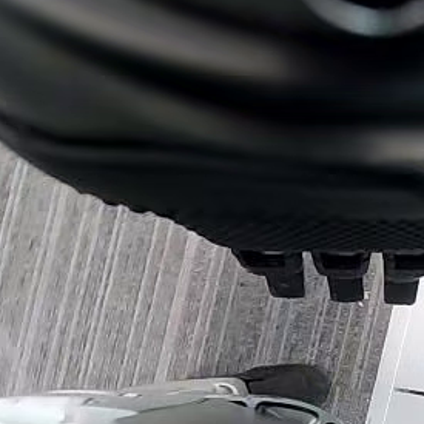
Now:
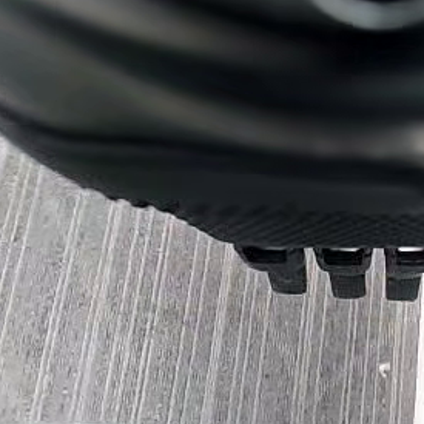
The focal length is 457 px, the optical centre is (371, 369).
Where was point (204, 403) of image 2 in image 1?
[175, 303]
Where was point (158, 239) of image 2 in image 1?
hidden
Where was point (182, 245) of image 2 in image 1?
hidden
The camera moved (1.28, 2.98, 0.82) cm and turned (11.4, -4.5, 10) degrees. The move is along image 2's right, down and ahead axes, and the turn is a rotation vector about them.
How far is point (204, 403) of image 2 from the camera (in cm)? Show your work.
Same point in image 1: (175, 303)
Lens distortion: small
Without the rotation = (175, 303) rotated by (-11.4, 4.5, -10) degrees = (216, 425)
Shift in y = 425 - 403 = 22 px
Pixels from centre = 425 - 369 = 56 px
Depth = (focal length * move down - pixels from centre * move ahead) / shift = (457 * 2.98 - 56 * 0.82) / 22 = (1361.86 - 45.92) / 22 = 1315.94 / 22 = 59.8 cm
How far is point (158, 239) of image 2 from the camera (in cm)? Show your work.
Same point in image 1: hidden, so can't triangulate
Depth ≈ 62.6 cm
